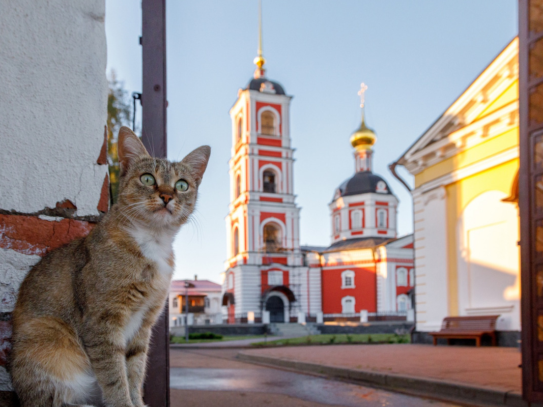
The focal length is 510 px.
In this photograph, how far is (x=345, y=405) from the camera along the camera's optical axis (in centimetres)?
525

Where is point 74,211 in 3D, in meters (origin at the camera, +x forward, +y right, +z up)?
(2.44, -0.96, -0.04)

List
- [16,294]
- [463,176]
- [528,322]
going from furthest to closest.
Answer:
[463,176] → [528,322] → [16,294]

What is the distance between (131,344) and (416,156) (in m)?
15.1

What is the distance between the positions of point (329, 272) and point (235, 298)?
8.32 m

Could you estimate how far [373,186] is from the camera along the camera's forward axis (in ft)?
153

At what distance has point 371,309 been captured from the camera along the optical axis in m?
41.1

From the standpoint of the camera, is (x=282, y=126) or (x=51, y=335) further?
(x=282, y=126)

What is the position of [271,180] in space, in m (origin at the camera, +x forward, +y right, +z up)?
(41.15, -0.01, 1.88)

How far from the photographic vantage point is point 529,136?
5.01 metres

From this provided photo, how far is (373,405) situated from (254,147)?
115ft

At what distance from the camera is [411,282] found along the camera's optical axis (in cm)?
4244

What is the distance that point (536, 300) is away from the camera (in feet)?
15.9

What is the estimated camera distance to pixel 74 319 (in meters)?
1.97

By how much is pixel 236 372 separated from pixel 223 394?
299 cm

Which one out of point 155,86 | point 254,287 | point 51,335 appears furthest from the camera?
point 254,287

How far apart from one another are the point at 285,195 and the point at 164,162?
37943 mm

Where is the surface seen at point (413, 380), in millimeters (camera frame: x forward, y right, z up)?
(6438, 1791, -2232)

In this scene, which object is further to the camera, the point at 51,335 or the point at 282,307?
the point at 282,307

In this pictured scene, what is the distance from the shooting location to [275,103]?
40.7m

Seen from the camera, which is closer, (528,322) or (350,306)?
(528,322)

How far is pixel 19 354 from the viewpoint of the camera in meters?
1.85

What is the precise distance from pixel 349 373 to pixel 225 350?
956 centimetres
